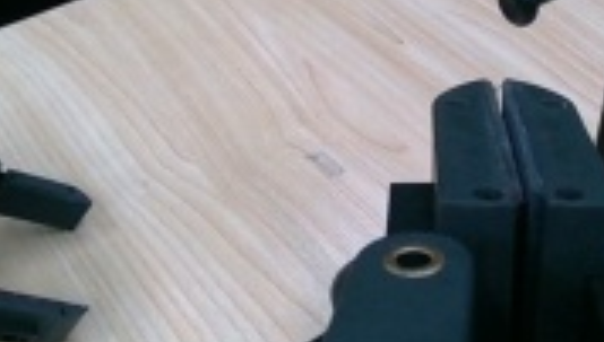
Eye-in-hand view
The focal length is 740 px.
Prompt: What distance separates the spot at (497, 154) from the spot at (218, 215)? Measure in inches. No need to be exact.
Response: 12 inches

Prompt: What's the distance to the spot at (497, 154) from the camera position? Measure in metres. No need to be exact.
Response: 0.09 metres

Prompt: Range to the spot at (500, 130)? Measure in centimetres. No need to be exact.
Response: 10 centimetres

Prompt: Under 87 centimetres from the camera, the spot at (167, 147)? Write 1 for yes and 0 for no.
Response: 1

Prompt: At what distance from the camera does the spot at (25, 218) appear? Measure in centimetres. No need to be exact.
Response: 38 centimetres

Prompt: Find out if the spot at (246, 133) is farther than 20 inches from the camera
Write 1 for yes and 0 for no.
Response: 0

